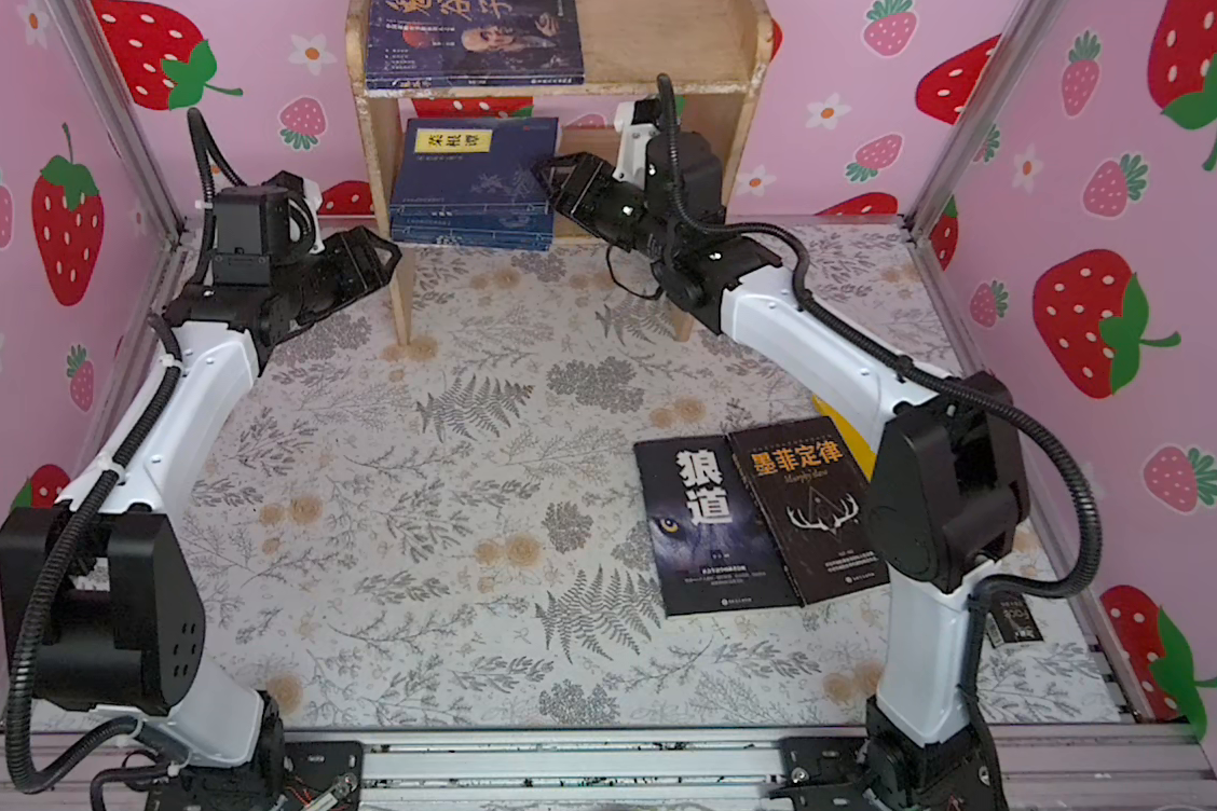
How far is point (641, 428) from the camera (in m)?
1.006
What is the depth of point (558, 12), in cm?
80.9
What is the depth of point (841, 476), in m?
0.954
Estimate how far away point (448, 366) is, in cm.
107.7
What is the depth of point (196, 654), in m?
0.495
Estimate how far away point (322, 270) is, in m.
0.754
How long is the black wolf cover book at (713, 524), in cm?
20.5
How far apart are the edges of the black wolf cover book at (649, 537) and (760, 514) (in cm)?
13.4
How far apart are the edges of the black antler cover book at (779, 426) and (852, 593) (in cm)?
20.0
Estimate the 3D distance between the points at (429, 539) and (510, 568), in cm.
10.0
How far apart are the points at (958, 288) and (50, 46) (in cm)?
131.0
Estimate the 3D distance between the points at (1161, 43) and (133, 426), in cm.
103.1
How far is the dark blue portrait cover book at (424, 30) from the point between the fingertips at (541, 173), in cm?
19.3
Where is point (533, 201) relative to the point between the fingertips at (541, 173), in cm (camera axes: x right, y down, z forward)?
-0.8, 3.1, -0.4
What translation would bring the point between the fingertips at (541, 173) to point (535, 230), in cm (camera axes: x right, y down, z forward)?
-0.5, 6.0, 3.0
